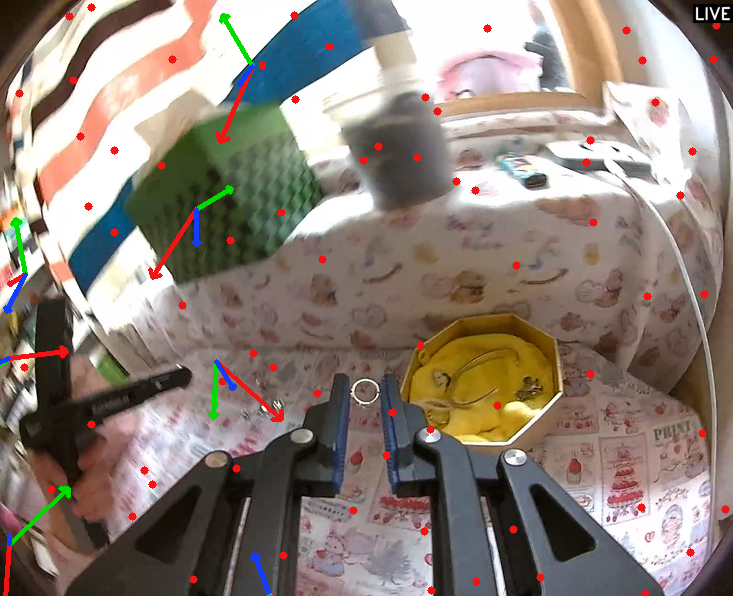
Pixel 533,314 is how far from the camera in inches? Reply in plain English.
I'd say 8.3 inches.
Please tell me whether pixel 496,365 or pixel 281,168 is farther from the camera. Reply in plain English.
The more distant is pixel 281,168.
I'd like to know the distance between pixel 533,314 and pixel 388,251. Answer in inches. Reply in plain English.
It comes to 5.3 inches.
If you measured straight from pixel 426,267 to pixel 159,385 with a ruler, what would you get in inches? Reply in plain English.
Roughly 9.6 inches in a straight line.
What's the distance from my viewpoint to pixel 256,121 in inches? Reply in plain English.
Somewhere near 7.9 inches.
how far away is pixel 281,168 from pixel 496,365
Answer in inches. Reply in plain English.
It comes to 10.3 inches.
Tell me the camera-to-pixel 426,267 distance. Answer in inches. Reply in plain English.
That's 8.3 inches.
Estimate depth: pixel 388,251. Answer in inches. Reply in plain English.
Roughly 8.4 inches from the viewpoint.
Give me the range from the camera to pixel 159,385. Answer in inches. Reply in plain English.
Approximately 7.2 inches.
